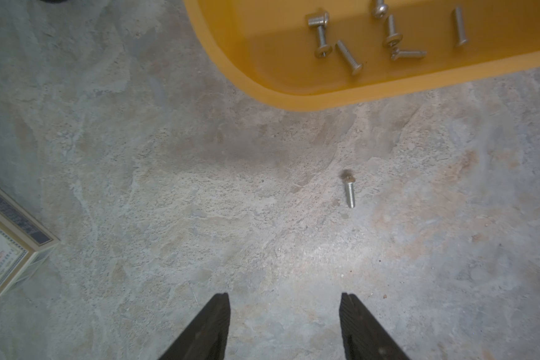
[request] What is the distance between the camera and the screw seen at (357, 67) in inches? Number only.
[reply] 5.3
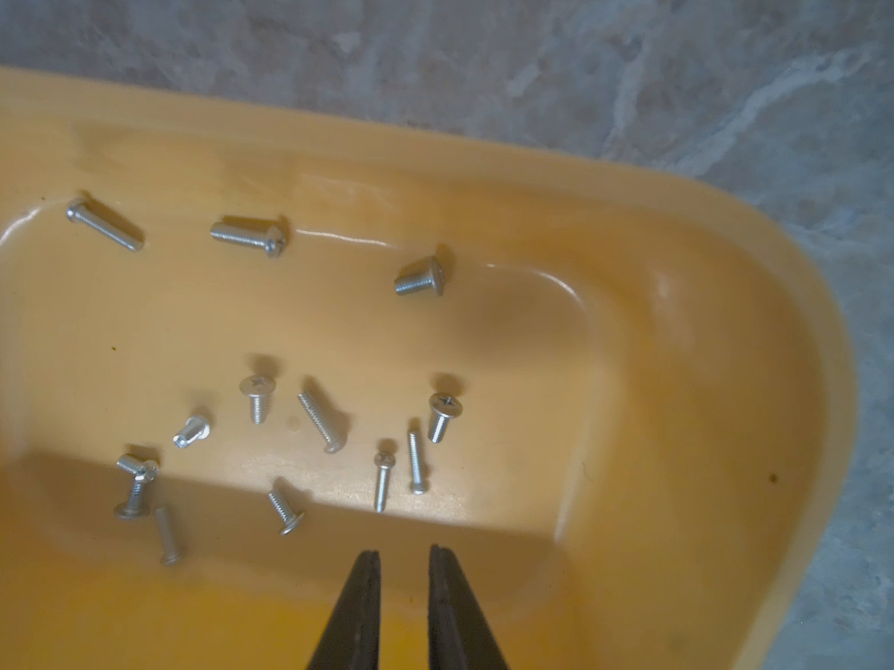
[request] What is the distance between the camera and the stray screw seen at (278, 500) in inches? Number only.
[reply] 6.0
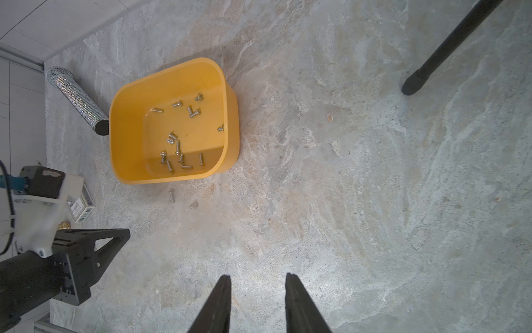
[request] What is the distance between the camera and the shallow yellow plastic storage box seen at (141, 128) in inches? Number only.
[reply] 15.9
